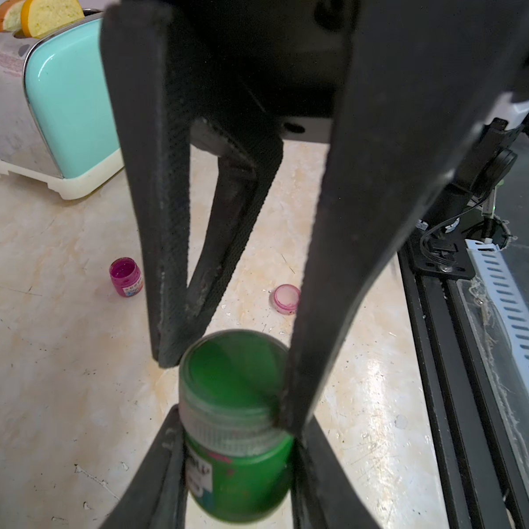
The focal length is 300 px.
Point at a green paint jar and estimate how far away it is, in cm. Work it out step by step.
Pixel: (238, 481)
Endpoints: (183, 430), (275, 423)
Apparent span = sqrt((275 - 183)^2 + (430 - 423)^2) = 92 px
Physical span: about 2.3 cm
Depth = focal length * physical span / apparent span = 300 * 2.3 / 92 = 7.5 cm
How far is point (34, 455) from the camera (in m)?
0.252
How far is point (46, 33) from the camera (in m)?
0.373
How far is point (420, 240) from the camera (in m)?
0.391
